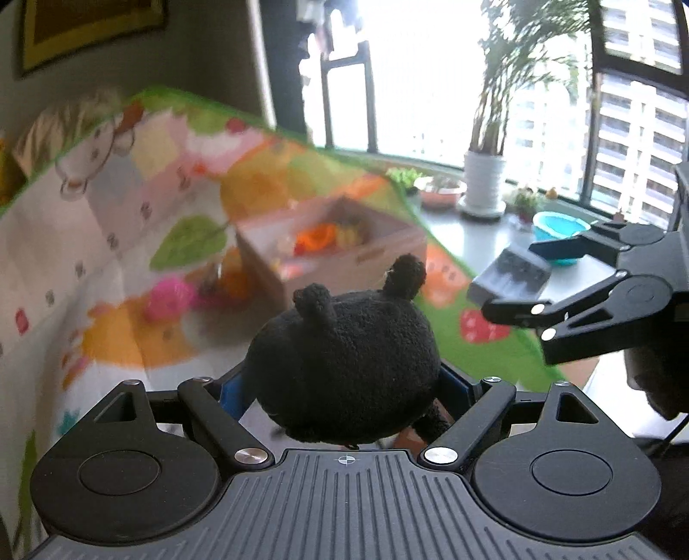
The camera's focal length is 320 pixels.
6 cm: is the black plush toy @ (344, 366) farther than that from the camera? Yes
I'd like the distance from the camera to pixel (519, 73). 138.3 cm
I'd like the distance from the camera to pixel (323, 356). 10.1 cm
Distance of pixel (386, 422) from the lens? 10.1 cm
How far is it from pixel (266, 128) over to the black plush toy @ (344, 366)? 63.2 cm
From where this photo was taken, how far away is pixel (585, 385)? 23.3 cm
